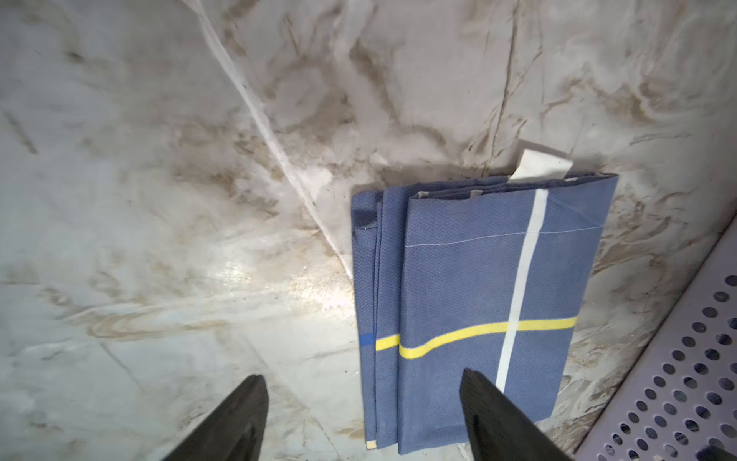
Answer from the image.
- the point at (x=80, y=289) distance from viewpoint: 14 cm.
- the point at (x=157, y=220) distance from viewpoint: 14 cm.
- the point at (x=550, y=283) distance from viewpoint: 19 cm.
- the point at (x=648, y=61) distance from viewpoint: 16 cm.
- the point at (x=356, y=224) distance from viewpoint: 16 cm.
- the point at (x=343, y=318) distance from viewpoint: 18 cm.
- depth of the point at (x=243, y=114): 13 cm.
